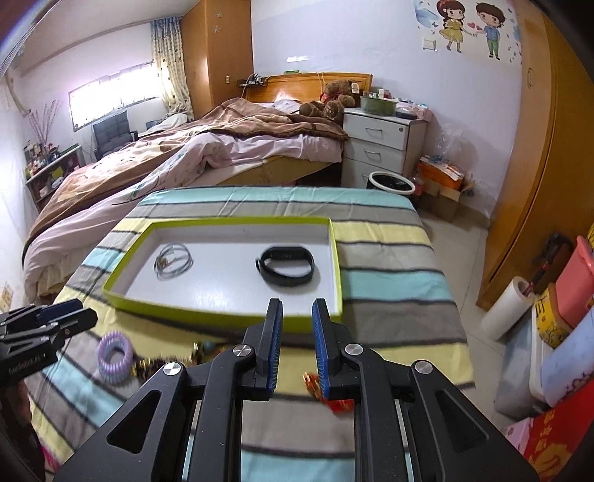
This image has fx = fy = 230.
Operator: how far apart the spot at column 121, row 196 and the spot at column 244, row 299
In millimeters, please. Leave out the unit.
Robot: 667
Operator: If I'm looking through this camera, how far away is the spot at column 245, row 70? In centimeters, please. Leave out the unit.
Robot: 190.4
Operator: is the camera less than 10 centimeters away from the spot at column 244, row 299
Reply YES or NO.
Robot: NO
